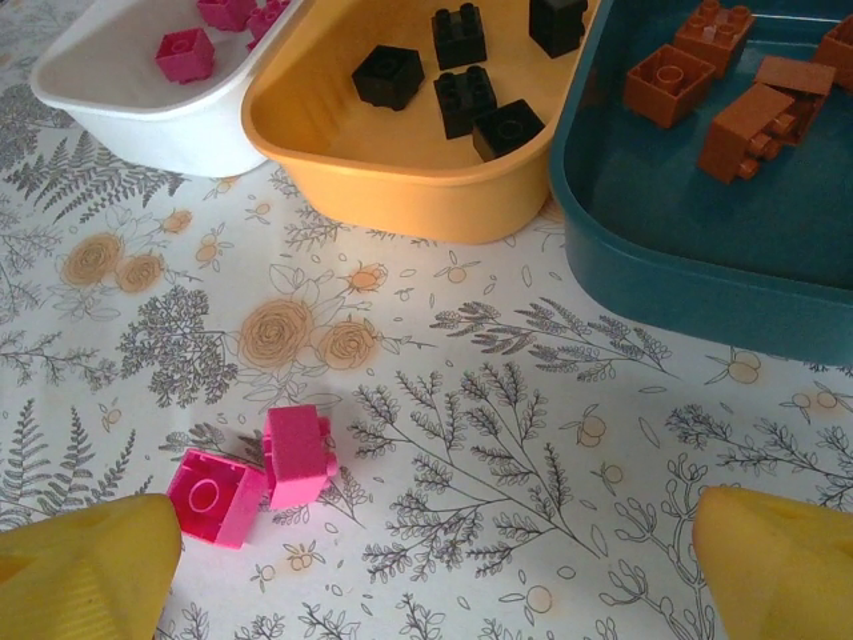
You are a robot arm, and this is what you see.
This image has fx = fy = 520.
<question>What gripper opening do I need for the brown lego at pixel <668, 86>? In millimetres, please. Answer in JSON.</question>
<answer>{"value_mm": 40}</answer>
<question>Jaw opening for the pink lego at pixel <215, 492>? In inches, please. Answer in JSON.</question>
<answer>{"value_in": 1.5}</answer>
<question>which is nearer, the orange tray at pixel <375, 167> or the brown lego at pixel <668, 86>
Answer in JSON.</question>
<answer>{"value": "orange tray"}</answer>
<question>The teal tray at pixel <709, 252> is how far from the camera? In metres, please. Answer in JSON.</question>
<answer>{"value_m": 0.240}</answer>
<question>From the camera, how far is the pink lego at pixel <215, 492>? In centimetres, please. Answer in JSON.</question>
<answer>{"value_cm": 20.9}</answer>
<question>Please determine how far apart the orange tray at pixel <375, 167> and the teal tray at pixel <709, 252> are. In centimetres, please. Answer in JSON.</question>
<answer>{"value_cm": 15.8}</answer>
